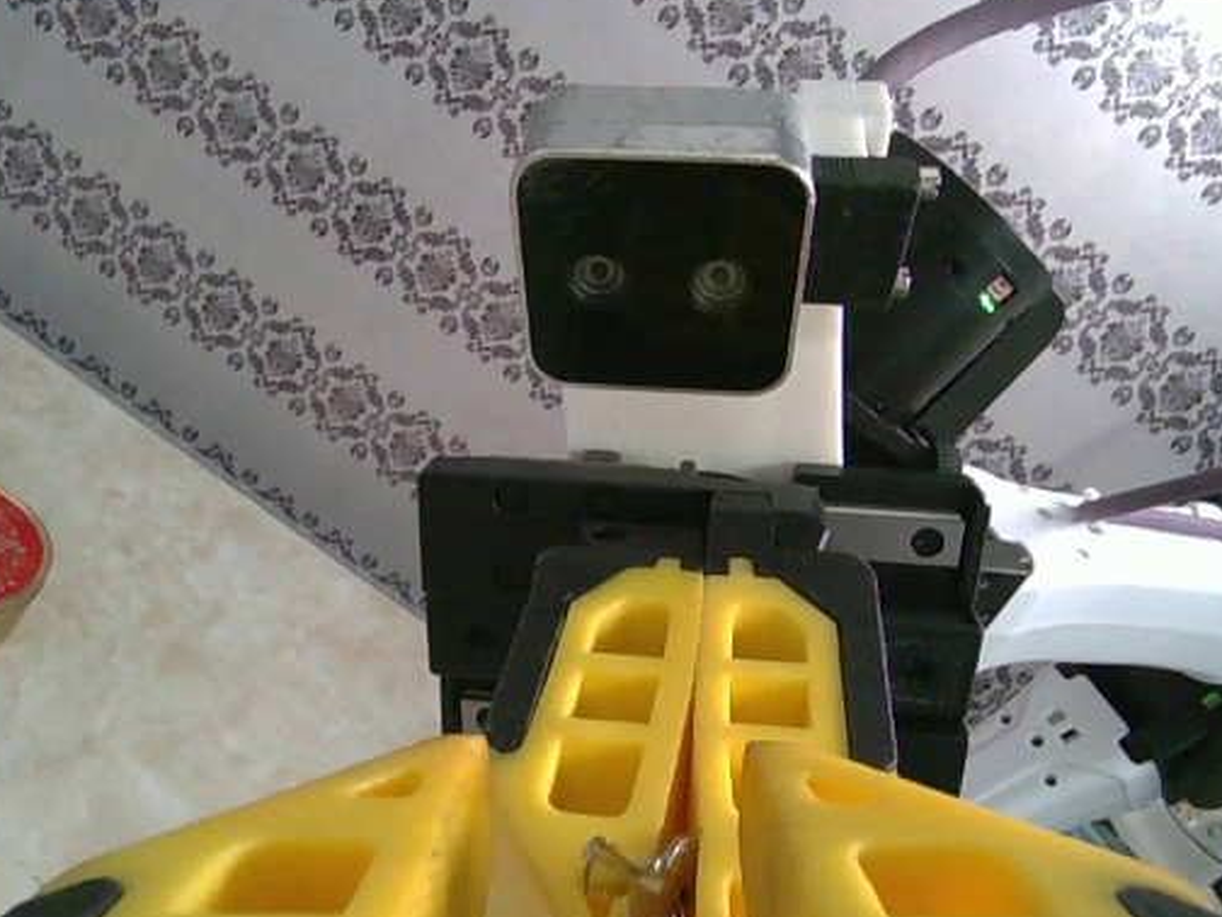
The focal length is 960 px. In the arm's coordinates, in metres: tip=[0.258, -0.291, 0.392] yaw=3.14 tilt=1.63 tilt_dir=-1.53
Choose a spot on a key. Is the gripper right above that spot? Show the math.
Key: at (643, 874)
Where the gripper would land: below the picture
Offset right in the picture: about 0.012 m
Offset up in the picture: about 0.005 m
Picture right, in the arm's axes = (cos(yaw), sin(yaw)) = (cos(3.14), sin(3.14)) = (-1.000, 0.002)
Picture up, in the arm's axes = (-sin(yaw), cos(yaw)) = (-0.002, -1.000)
Move = offset right * picture right + offset up * picture up = 0.012 * (-1.000, 0.002) + 0.005 * (-0.002, -1.000) = (-0.012, -0.005) m
Target = tip + move = (0.258, -0.291) + (-0.012, -0.005) = (0.246, -0.296) m
Length of the move = sqrt((-0.012)^2 + (-0.005)^2) = 0.013 m
Lined up (within 0.02 m)? 0.013 < 0.02, so yes
